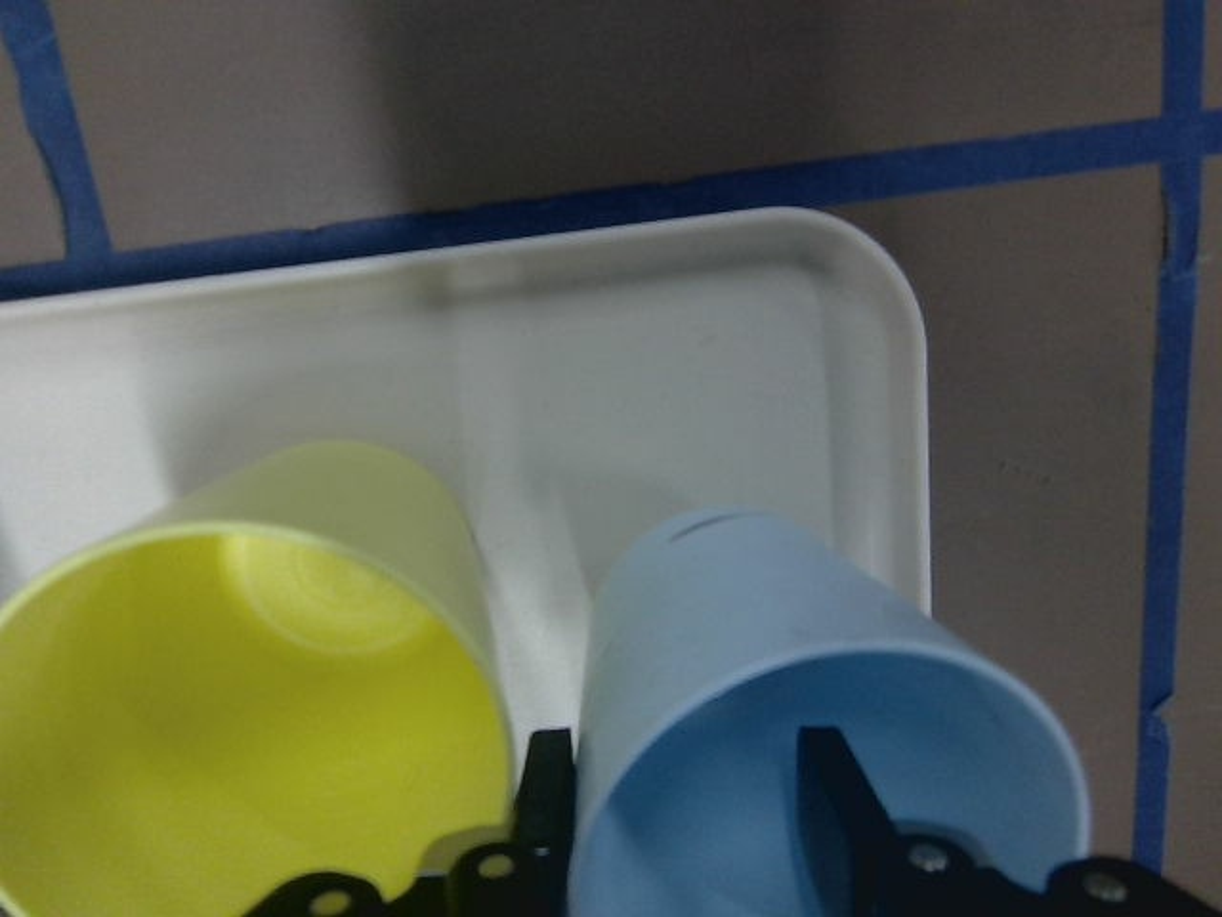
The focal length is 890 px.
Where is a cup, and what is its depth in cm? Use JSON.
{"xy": [736, 639], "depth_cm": 14.0}
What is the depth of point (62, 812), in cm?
13.6
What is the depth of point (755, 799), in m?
0.182
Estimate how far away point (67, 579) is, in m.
0.134
